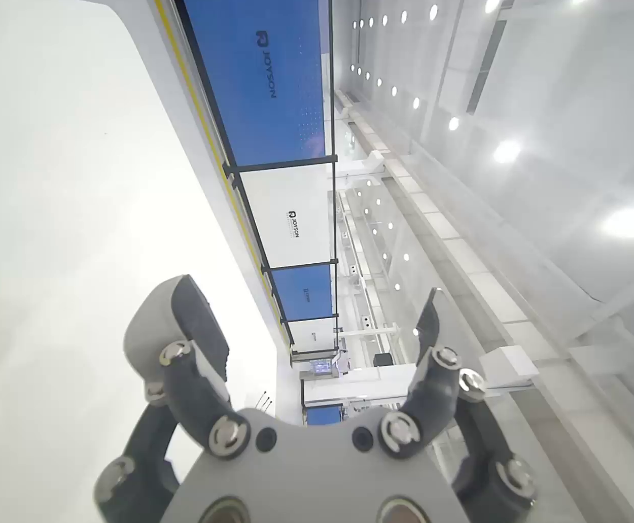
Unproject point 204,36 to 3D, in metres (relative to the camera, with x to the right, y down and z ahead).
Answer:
(-0.801, -1.611, 1.665)

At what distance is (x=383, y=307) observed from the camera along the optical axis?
18.118 ft

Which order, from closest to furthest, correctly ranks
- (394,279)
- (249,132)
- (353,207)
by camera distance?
(249,132) < (394,279) < (353,207)

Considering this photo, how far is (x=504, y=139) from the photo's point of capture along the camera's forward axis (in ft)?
9.046

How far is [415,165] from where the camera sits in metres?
4.607

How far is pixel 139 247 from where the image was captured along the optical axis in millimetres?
282

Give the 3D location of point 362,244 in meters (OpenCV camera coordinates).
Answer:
(1.199, -0.430, 6.306)

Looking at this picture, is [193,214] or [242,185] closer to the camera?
[193,214]

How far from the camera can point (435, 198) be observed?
4.135 metres

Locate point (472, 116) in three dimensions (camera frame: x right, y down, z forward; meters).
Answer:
(2.045, -1.906, 3.171)

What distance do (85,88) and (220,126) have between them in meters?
2.178

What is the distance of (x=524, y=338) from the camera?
8.268 ft

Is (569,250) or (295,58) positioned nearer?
(295,58)

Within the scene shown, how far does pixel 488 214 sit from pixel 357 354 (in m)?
3.361

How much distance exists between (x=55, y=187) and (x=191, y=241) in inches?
8.94

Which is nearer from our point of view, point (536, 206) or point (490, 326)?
point (536, 206)

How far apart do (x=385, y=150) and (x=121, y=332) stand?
19.724 feet

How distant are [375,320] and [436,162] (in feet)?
10.780

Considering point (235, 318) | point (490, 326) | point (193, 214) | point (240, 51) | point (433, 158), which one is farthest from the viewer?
point (433, 158)

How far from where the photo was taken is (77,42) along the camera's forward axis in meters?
0.208

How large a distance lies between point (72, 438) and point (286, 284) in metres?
2.645

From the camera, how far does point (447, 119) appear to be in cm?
363.2

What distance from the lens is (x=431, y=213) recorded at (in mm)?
4036
